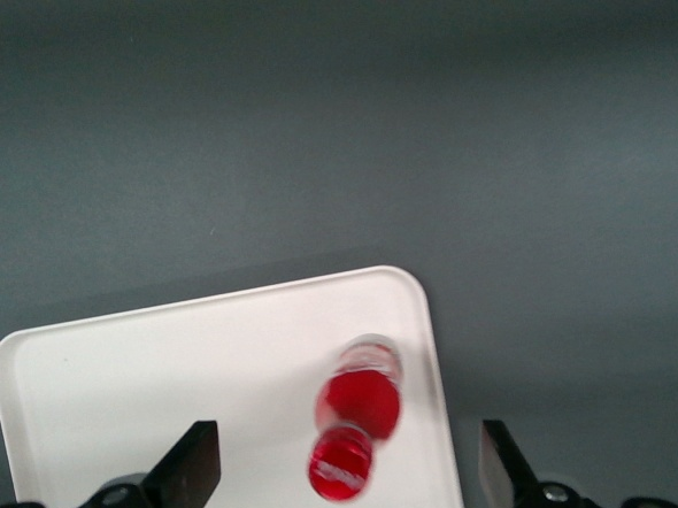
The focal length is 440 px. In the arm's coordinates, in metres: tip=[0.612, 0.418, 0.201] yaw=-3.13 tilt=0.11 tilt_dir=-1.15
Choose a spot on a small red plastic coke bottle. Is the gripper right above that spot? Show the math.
Small red plastic coke bottle: pixel (359, 401)
Spot straight below the gripper: (374, 335)
Offset right in the picture: about -0.002 m
Offset up in the picture: about -0.017 m
Picture right, in the arm's axes = (cos(yaw), sin(yaw)) = (cos(-3.13), sin(-3.13)) = (-1.000, -0.012)
Picture up, in the arm's axes = (-sin(yaw), cos(yaw)) = (0.012, -1.000)
Move = offset right * picture right + offset up * picture up = -0.002 * (-1.000, -0.012) + (-0.017) * (0.012, -1.000) = (0.002, 0.017) m
Target = tip + move = (0.612, 0.418) + (0.002, 0.017) = (0.614, 0.435) m
Length of the move = sqrt(0.002^2 + 0.017^2) = 0.017 m
Lined up (within 0.02 m)? 0.017 < 0.02, so yes
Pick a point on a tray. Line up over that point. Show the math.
Tray: pixel (103, 391)
Spot straight below the gripper: (374, 335)
Offset right in the picture: about -0.233 m
Offset up in the picture: about -0.047 m
Picture right, in the arm's axes = (cos(yaw), sin(yaw)) = (cos(-3.13), sin(-3.13)) = (-1.000, -0.012)
Picture up, in the arm's axes = (-sin(yaw), cos(yaw)) = (0.012, -1.000)
Move = offset right * picture right + offset up * picture up = -0.233 * (-1.000, -0.012) + (-0.047) * (0.012, -1.000) = (0.232, 0.050) m
Target = tip + move = (0.612, 0.418) + (0.232, 0.050) = (0.844, 0.468) m
Length of the move = sqrt(0.232^2 + 0.050^2) = 0.237 m
Lined up before the move (within 0.02 m)? 0.237 >= 0.02, so no
